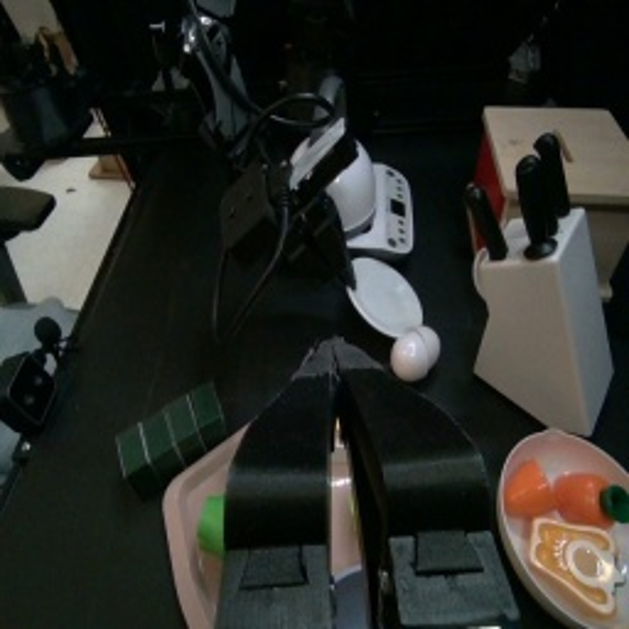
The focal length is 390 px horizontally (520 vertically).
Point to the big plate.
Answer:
(190, 509)

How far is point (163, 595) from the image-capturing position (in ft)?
1.068

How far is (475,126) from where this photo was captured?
0.751m

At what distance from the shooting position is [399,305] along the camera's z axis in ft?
1.552

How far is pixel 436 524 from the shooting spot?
0.057 meters

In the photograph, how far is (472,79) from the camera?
84.0 cm

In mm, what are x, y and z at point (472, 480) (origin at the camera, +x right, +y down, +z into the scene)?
(23, 19, 57)

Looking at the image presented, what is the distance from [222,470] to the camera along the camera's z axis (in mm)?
376

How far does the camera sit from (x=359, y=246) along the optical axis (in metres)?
0.511

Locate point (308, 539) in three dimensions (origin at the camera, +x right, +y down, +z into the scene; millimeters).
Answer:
(-1, 25, 56)

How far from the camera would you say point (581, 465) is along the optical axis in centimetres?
34.8

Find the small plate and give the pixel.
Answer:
(379, 296)

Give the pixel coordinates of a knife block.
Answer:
(539,325)
